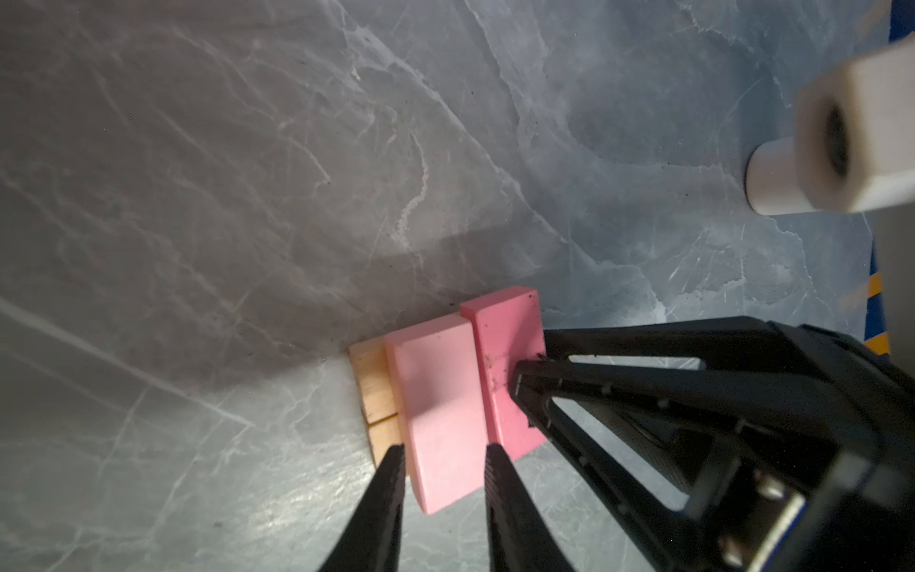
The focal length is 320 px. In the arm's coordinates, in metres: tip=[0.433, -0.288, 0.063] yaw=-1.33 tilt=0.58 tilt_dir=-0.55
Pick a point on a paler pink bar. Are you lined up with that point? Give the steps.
Paler pink bar: pixel (436, 395)
Where the gripper would land: (421, 436)
Gap right in the picture ≈ 0.005 m
Gap up in the picture ≈ 0.013 m
Picture right, in the arm's axes = (cos(yaw), sin(yaw)) = (cos(-1.33), sin(-1.33)) = (0.238, -0.971)
Picture up, in the arm's axes = (-sin(yaw), cos(yaw)) = (0.971, 0.238)
Move = gap right · picture right + gap up · picture up = 0.005 · (0.238, -0.971) + 0.013 · (0.971, 0.238) = (0.014, -0.002) m
Target = tip + move = (0.433, -0.288) + (0.014, -0.002) = (0.447, -0.290) m
Distance to move = √(0.014² + (-0.002)²) = 0.014 m
Lined up (within 0.02 m)? 0.014 < 0.02, so yes
